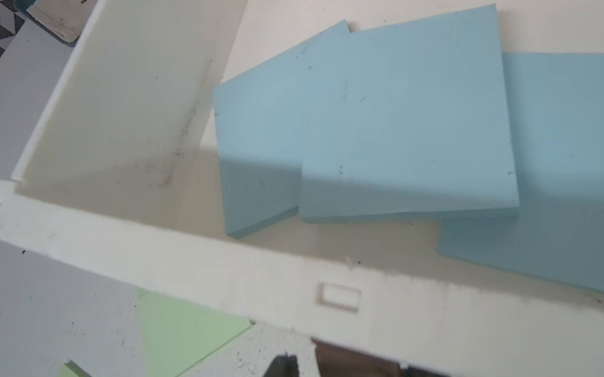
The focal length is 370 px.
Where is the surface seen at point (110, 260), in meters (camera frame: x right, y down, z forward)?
(-0.053, 0.018, 0.108)

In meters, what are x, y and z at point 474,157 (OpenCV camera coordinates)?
(0.054, -0.009, 0.112)

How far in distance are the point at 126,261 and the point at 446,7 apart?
143 mm

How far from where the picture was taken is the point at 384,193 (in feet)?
0.397

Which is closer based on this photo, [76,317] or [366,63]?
[366,63]

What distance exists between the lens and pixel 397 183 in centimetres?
12.0

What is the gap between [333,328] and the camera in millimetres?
80

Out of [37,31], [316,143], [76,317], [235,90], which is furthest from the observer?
[37,31]

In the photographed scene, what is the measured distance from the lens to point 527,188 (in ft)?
0.377

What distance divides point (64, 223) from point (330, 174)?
8.5 centimetres

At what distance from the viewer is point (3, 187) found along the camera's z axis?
12.9 cm

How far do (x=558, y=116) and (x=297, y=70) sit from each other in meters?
0.098

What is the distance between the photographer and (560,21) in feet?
0.406

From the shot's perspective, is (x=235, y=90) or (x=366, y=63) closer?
(x=366, y=63)

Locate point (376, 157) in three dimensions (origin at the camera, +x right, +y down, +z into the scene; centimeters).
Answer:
(2.6, -1.0, 12.6)

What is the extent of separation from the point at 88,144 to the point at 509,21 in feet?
0.542

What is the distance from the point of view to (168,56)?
6.40 inches

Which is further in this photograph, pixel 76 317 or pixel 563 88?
pixel 76 317

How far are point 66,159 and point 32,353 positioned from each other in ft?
0.773

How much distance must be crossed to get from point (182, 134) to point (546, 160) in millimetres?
147

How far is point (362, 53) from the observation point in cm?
14.0

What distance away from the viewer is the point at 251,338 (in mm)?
234

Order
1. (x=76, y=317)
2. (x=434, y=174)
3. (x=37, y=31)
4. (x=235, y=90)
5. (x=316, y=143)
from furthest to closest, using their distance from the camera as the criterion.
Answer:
(x=37, y=31)
(x=76, y=317)
(x=235, y=90)
(x=316, y=143)
(x=434, y=174)
